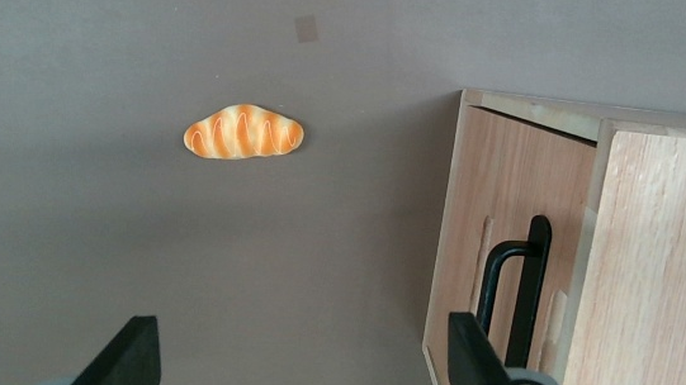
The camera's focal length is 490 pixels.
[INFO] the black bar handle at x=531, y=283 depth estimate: 13.4 inches
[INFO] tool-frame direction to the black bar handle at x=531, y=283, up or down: down
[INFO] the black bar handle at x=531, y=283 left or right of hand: right
